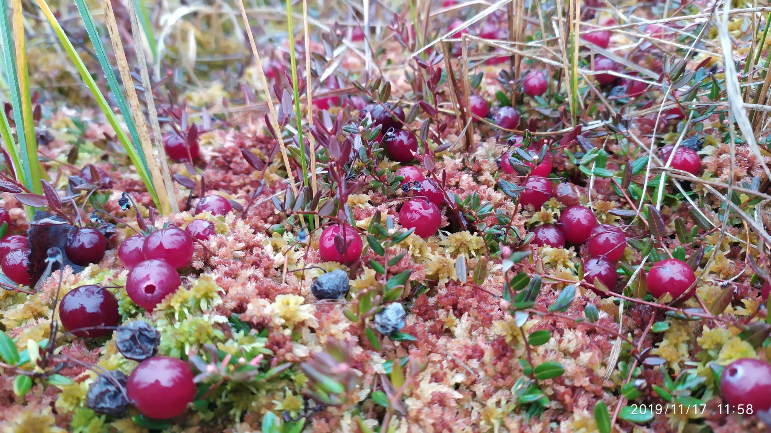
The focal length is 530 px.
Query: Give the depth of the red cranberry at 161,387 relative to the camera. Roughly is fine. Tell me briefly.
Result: 4 inches, roughly.
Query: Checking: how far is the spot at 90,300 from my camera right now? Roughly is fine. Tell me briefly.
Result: Around 4 inches.
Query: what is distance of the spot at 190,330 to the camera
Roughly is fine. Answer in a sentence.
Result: The camera is 4 inches from the spot at 190,330.
